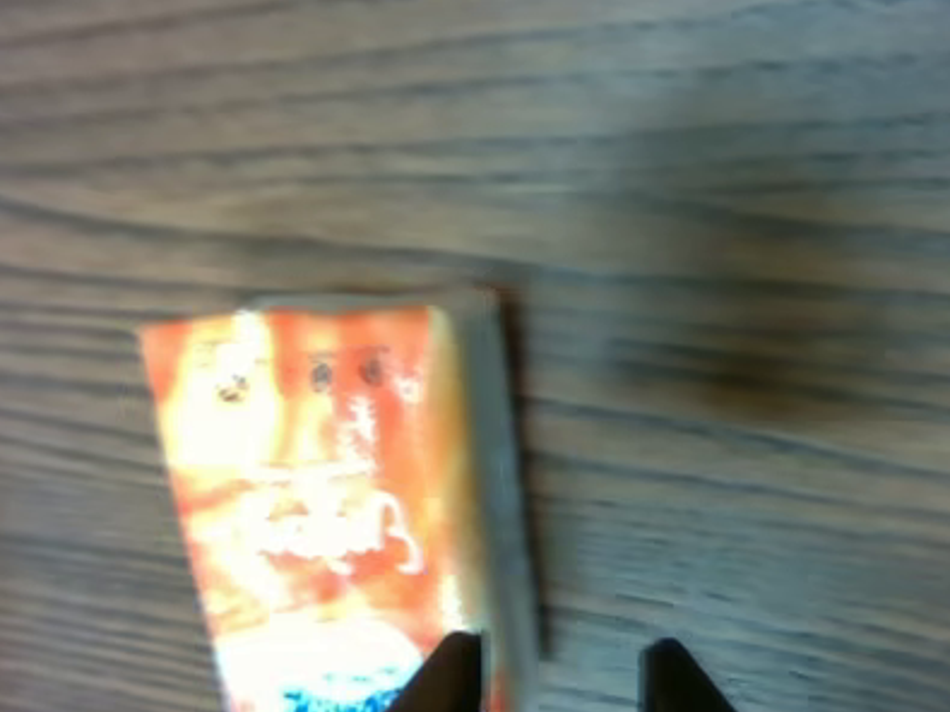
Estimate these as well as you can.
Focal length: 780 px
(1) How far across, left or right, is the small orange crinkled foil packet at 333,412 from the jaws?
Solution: 0.03 m to the left.
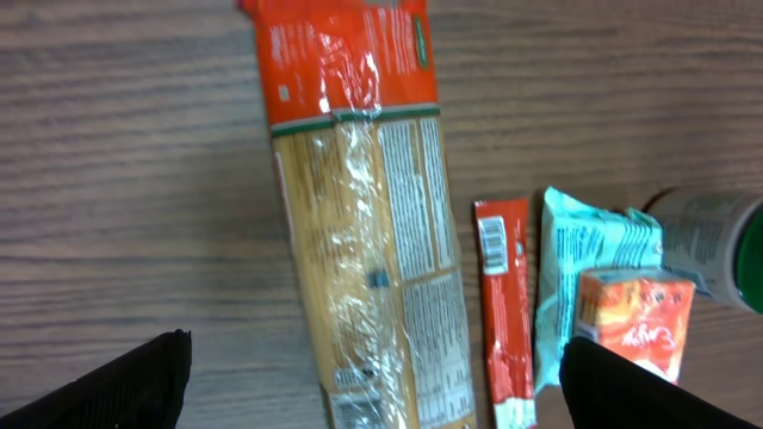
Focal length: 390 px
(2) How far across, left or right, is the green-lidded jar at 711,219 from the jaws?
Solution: 0.19 m to the right.
